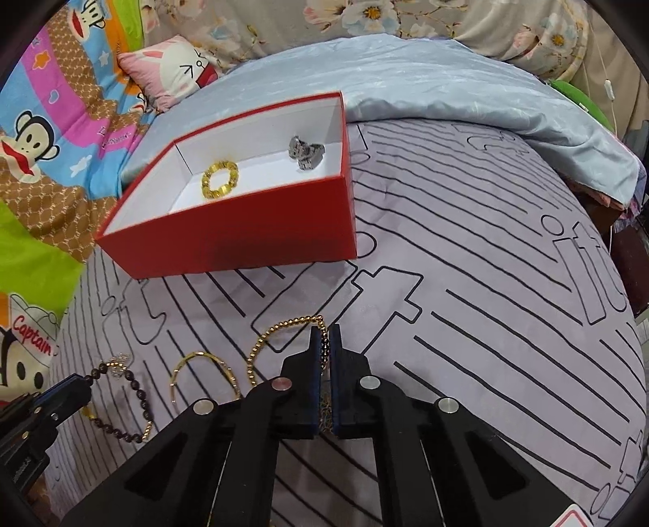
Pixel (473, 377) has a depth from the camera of 4 inches.
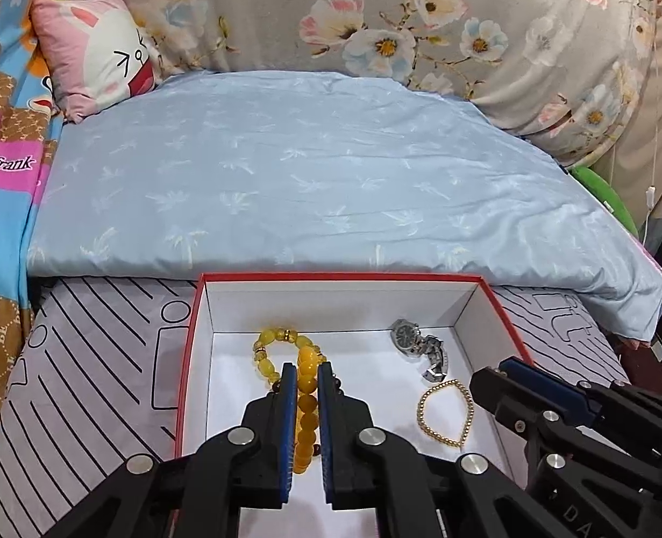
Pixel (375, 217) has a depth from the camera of 14 inches.
